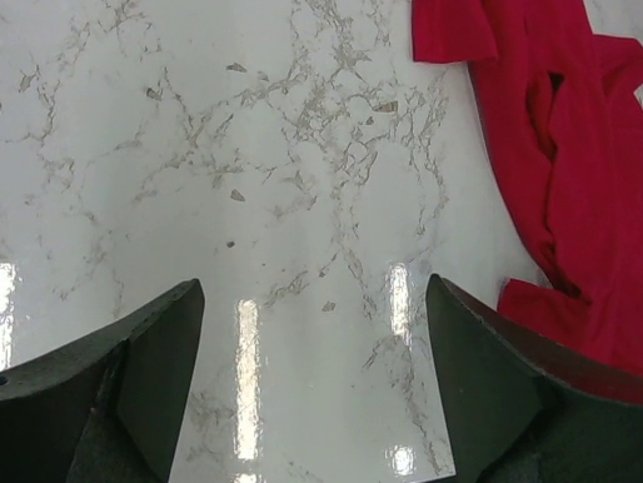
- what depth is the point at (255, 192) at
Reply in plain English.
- From the viewpoint of this photo, the point at (255, 192) is 13.5in away.
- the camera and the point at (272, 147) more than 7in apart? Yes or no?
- Yes.
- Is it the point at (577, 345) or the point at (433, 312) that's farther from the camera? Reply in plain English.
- Of the two, the point at (577, 345) and the point at (433, 312), the farther is the point at (577, 345).
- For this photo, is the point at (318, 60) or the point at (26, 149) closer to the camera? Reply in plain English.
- Between the point at (318, 60) and the point at (26, 149), the lens is nearest to the point at (26, 149).
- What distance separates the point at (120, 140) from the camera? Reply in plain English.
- From where the picture was taken, the point at (120, 140) is about 12.0in away.
